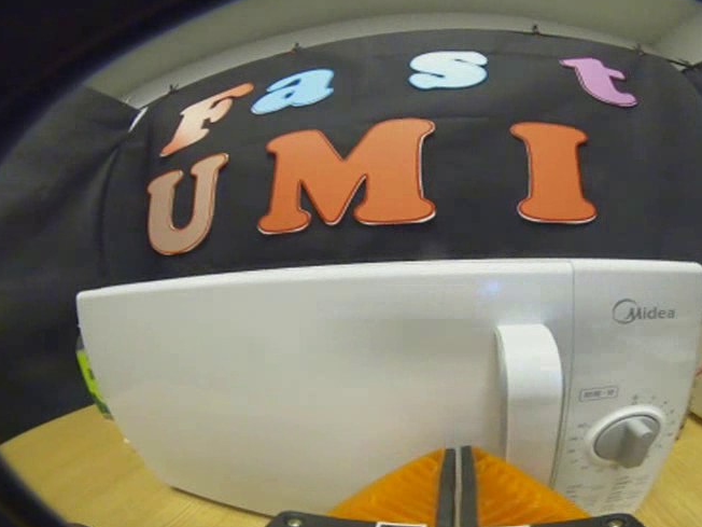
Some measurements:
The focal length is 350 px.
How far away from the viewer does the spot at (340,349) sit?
Roughly 14.3 cm
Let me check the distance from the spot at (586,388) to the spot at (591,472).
Roughly 5.9 cm
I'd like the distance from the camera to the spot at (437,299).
Roughly 12.7 cm
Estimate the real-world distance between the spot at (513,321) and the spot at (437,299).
Roughly 3.2 cm
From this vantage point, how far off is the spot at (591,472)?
Roughly 10.7 cm
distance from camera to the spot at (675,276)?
Roughly 9.2 cm
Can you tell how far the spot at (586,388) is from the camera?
Roughly 10.9 cm
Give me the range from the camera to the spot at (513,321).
Roughly 12.0 cm
